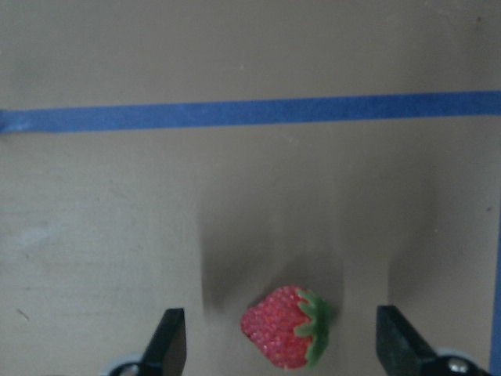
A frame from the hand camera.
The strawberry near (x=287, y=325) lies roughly 1in from the fingertips.
